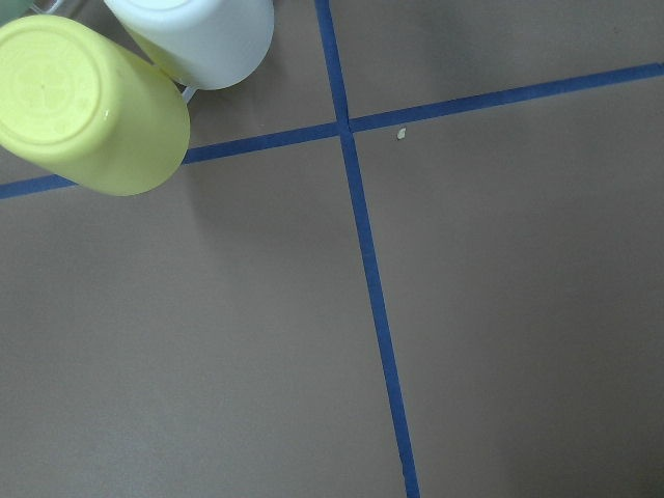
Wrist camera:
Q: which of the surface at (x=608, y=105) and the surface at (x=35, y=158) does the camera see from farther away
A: The surface at (x=608, y=105)
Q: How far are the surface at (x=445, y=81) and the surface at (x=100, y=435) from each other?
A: 360 mm
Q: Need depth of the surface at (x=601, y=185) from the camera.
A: 354 mm
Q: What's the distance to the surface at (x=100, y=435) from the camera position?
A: 355 mm
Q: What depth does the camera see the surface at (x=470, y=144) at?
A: 349 mm
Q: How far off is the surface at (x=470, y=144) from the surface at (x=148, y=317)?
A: 265 mm
